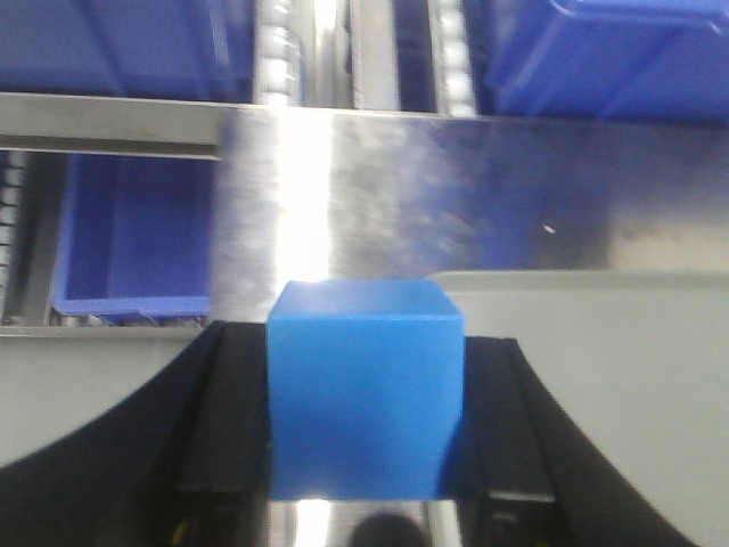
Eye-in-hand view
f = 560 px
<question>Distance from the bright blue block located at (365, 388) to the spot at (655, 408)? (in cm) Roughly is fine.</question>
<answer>36 centimetres</answer>
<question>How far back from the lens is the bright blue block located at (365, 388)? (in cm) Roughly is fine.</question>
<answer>10 centimetres</answer>
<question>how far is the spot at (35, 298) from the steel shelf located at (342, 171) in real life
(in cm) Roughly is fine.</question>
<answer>73 centimetres</answer>
